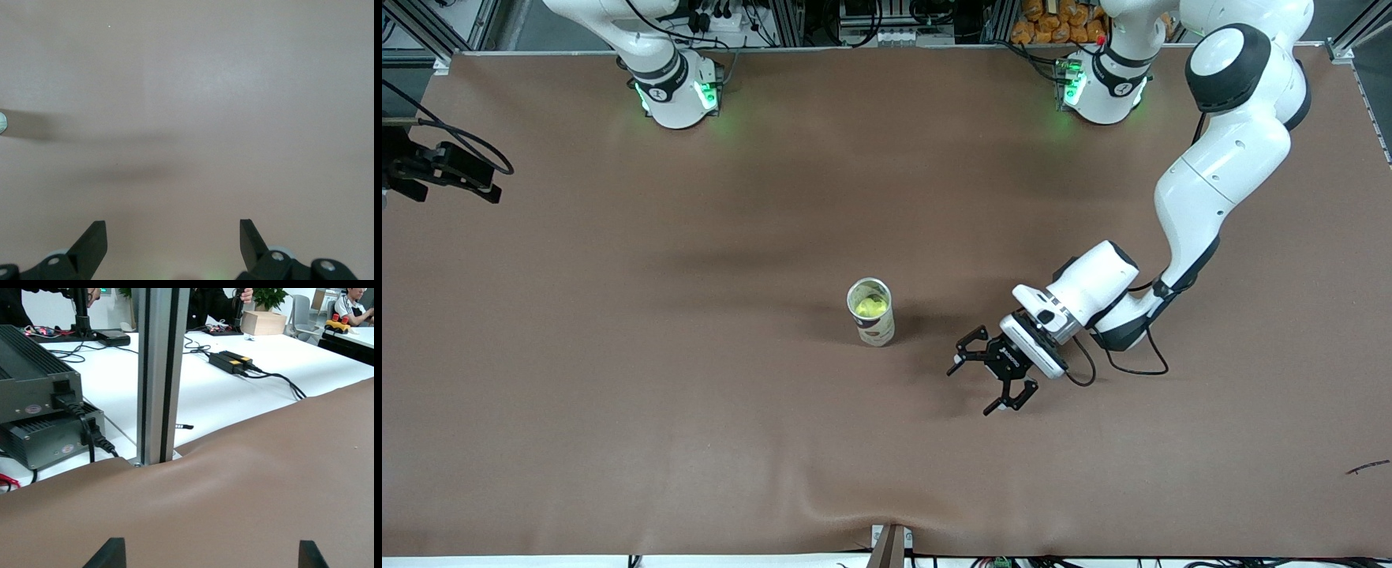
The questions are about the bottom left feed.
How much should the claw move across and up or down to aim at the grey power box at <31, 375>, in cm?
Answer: 24.4 to the left, 13.4 up
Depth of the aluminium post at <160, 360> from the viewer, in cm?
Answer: 33.5
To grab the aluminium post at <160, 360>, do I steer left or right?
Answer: left
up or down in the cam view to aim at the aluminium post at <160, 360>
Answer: up
